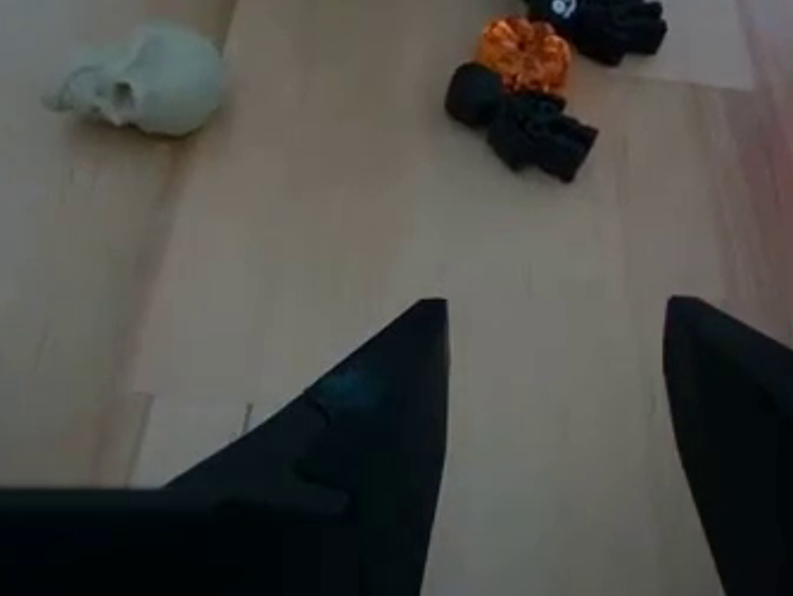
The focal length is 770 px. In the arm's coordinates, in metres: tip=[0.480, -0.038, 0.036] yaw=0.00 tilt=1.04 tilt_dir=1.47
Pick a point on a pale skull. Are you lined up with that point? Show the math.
Pale skull: at (143, 84)
Spot straight below the gripper: (501, 432)
Gap right in the picture ≈ -0.075 m
Gap up in the picture ≈ 0.057 m
Picture right, in the arm's axes = (cos(yaw), sin(yaw)) = (cos(0.00), sin(0.00)) = (1.000, 0.000)
Picture up, in the arm's axes = (-sin(yaw), cos(yaw)) = (0.000, 1.000)
Move = gap right × picture right + gap up × picture up = -0.075 × (1.000, 0.000) + 0.057 × (0.000, 1.000) = (-0.075, 0.057) m
New position = tip + move = (0.480, -0.038) + (-0.075, 0.057) = (0.405, 0.019) m
Distance to move = √((-0.075)² + 0.057²) = 0.094 m
Lined up (within 0.02 m)? 0.094 ≥ 0.02, so no
